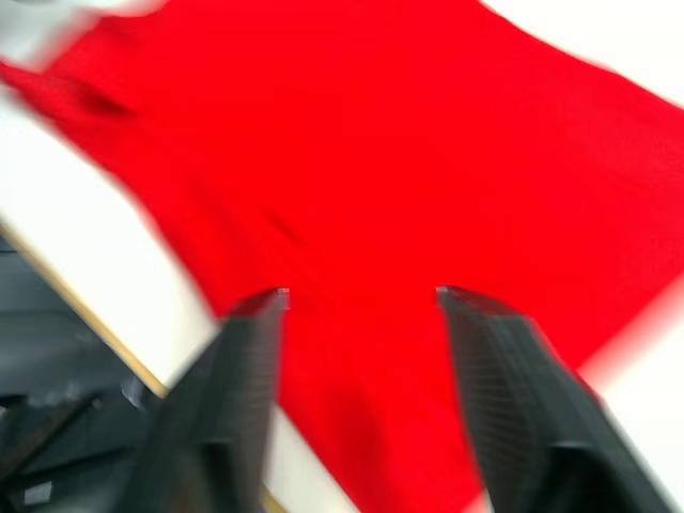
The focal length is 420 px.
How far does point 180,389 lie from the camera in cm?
6.5

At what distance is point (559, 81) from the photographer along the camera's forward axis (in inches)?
9.69

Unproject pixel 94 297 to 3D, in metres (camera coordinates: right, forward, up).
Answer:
(-0.122, 0.205, -0.022)

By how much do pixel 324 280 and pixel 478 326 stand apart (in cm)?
12.6

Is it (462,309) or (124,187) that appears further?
(124,187)

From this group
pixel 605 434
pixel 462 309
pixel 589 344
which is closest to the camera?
pixel 605 434

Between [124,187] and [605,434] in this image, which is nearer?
[605,434]

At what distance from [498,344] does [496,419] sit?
0.040ft

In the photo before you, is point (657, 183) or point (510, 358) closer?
point (510, 358)

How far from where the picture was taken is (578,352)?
173 millimetres

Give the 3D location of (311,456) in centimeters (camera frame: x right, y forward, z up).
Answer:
(-1.2, 16.0, -7.8)

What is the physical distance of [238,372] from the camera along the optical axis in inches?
2.61

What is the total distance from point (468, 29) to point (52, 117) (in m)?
0.28

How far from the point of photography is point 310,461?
159 mm

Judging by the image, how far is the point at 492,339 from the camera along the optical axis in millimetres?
70

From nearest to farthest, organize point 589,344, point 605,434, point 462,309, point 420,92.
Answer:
point 605,434 < point 462,309 < point 589,344 < point 420,92

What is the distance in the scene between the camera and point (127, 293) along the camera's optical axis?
8.04 inches

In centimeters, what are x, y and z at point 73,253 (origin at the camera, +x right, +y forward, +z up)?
(-14.2, 21.9, 0.0)

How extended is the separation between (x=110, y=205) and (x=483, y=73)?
0.23m

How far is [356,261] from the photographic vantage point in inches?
7.94

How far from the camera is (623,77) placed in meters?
0.24
